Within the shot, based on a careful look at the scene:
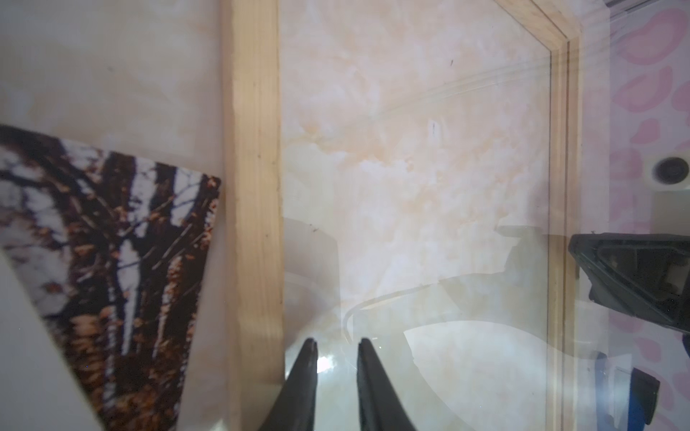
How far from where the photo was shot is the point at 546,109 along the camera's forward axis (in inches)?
9.75

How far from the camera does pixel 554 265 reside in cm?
25.6

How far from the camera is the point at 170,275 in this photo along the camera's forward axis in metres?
0.08

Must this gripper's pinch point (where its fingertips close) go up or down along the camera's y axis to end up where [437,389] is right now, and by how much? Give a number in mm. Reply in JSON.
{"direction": "down", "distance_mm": 54}

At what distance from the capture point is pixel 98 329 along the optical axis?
70 mm

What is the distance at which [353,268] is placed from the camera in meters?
0.12

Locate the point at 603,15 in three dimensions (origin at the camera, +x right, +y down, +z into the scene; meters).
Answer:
(0.397, -0.276, 0.360)

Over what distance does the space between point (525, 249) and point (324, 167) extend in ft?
0.73

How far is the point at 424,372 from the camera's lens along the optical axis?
0.493ft

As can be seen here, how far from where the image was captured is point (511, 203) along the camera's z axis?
0.21m

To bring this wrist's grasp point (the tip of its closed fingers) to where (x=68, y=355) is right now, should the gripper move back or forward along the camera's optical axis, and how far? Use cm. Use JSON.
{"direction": "back", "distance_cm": 2.8}

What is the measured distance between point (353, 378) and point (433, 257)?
8.0 centimetres

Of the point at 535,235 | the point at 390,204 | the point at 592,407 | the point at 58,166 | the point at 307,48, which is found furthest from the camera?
the point at 592,407

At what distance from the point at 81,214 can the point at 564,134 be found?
1.198 ft

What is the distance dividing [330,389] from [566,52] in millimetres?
357

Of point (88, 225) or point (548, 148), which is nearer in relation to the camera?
point (88, 225)

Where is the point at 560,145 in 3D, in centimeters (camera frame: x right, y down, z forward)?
(23.3, -6.8, 25.1)

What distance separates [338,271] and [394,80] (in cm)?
10.0

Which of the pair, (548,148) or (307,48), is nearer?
(307,48)

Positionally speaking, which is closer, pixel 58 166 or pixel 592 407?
pixel 58 166

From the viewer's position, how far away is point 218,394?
88mm

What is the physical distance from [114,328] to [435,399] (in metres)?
0.17

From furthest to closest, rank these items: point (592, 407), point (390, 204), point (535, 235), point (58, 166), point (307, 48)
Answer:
1. point (592, 407)
2. point (535, 235)
3. point (390, 204)
4. point (307, 48)
5. point (58, 166)

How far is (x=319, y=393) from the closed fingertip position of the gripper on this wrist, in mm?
30

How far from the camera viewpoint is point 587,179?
0.33m

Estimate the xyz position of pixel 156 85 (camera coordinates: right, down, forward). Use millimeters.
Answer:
(-57, -39, 77)

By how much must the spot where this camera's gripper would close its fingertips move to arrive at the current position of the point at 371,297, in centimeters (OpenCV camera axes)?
(1.9, -1.1, 3.2)
